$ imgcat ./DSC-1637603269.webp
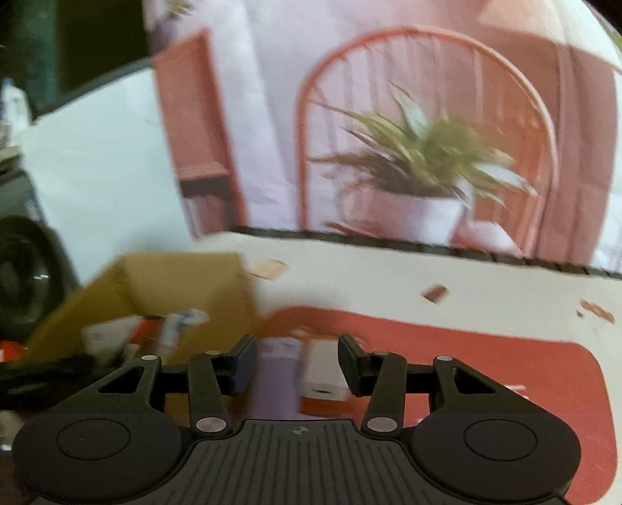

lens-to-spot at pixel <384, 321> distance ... 0.293 m
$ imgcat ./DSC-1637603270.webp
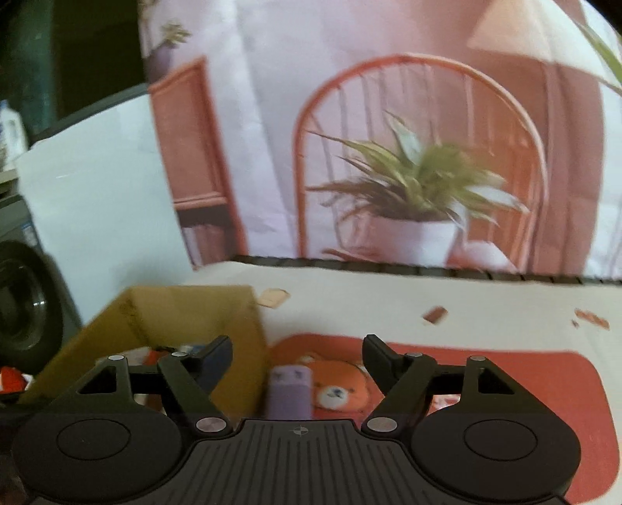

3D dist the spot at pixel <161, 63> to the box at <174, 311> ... 0.532 m
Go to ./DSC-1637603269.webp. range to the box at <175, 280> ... 0.272 m
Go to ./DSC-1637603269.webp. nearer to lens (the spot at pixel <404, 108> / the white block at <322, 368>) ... the white block at <322, 368>
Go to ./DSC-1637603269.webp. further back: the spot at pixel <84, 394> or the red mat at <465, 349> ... the red mat at <465, 349>
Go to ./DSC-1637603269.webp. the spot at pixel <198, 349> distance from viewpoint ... 0.171 m
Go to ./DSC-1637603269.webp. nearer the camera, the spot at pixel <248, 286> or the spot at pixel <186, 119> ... the spot at pixel <248, 286>
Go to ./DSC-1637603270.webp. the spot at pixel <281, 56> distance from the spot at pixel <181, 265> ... 0.882 m
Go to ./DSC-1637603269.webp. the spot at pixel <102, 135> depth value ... 0.802 m
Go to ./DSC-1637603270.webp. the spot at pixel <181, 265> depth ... 1.070 m
